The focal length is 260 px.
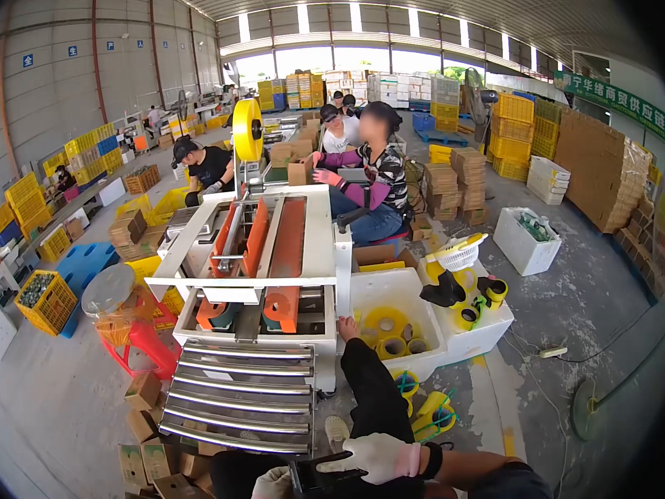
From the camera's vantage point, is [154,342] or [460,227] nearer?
[154,342]

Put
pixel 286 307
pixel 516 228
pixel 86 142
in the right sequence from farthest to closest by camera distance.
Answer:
pixel 86 142 → pixel 516 228 → pixel 286 307

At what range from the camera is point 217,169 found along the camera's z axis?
2167mm

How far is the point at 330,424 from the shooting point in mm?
916

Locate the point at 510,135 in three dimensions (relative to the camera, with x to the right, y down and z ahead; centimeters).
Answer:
(288.4, -175.2, 302.2)

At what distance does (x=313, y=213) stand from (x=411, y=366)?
70.3 centimetres

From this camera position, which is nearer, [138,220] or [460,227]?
[138,220]

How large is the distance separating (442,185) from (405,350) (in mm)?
1504

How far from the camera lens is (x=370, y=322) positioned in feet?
4.229

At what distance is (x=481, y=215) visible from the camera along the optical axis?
2.267m

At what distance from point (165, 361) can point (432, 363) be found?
120.8cm

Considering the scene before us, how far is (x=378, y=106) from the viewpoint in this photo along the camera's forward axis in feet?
4.422

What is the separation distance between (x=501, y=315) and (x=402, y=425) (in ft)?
2.652

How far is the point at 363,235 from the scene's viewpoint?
60.76 inches

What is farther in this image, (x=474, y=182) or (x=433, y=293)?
(x=474, y=182)

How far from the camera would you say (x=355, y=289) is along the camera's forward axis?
1.318m

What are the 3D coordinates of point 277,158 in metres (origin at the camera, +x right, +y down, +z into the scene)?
(-0.513, -0.865, 2.279)

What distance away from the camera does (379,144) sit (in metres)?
1.386

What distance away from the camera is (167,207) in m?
2.072

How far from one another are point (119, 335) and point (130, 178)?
4.230 metres

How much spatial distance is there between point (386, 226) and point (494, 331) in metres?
0.920

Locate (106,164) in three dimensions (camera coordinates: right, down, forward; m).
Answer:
(-4.885, -1.839, 3.670)

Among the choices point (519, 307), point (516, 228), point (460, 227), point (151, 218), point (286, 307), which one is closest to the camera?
point (286, 307)
